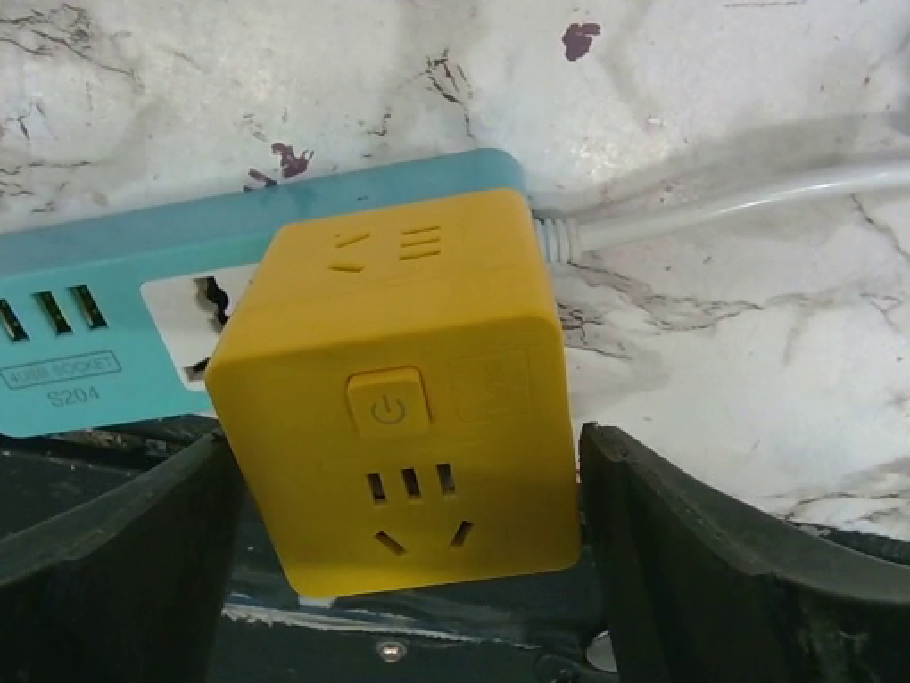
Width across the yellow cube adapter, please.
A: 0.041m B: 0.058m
B
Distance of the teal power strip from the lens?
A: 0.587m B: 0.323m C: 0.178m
C
